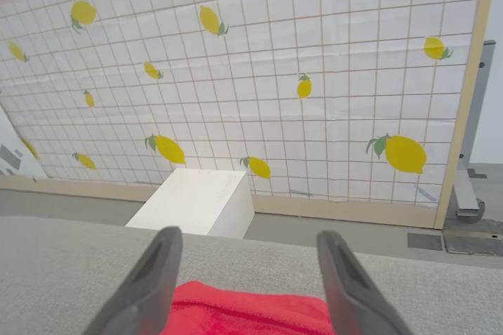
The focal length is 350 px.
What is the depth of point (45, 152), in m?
1.156
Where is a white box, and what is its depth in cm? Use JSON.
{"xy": [200, 202], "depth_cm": 82.8}
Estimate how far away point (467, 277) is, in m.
0.293
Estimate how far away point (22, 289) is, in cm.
36.9
